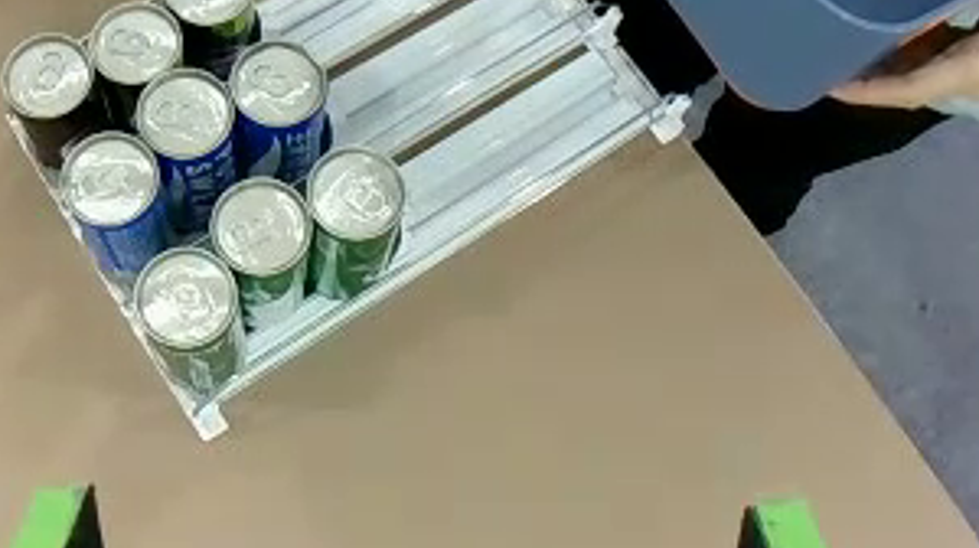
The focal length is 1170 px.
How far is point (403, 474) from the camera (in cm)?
69.5
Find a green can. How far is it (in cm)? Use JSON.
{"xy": [354, 190], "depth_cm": 60.4}
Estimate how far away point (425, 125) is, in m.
0.77
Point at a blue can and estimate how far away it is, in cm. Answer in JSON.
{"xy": [115, 197], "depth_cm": 59.0}
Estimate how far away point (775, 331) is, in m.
0.75
